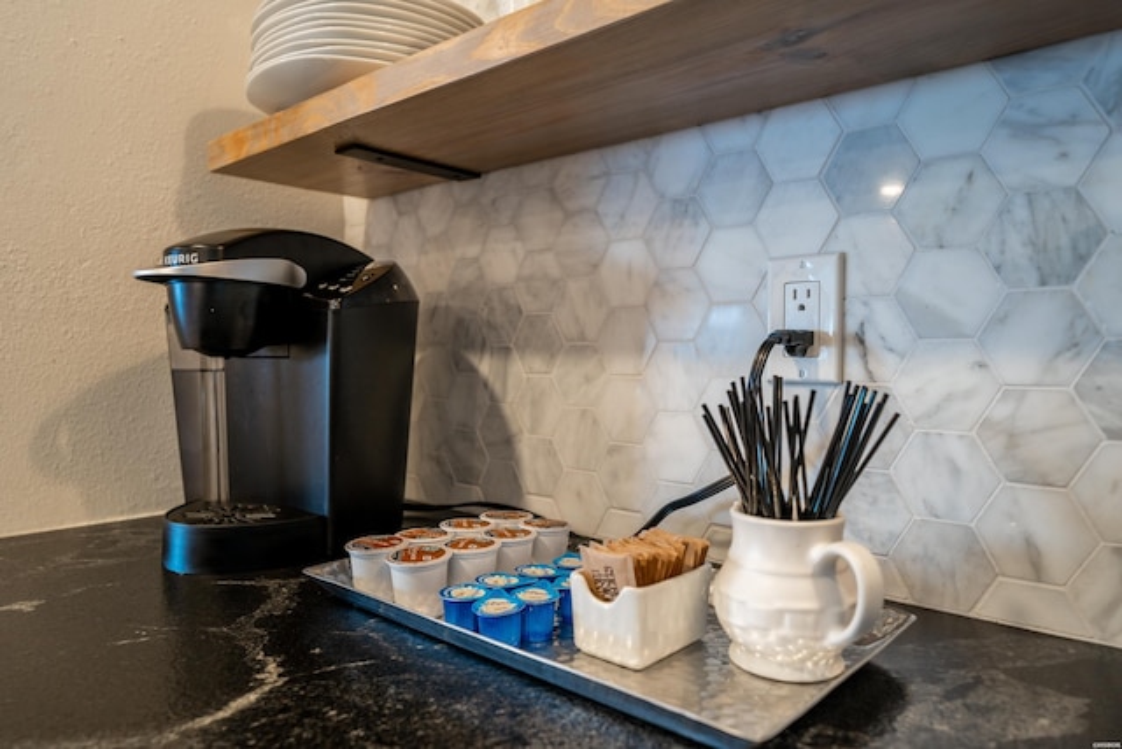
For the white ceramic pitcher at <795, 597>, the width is 12 centimeters.
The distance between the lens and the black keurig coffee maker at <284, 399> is 95 centimeters.
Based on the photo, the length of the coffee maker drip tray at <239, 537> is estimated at 15 centimeters.
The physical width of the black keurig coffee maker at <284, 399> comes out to 23 centimeters.
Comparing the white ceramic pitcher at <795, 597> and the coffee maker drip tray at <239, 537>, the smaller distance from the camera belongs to the white ceramic pitcher.
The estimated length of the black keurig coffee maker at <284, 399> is 32 centimeters.
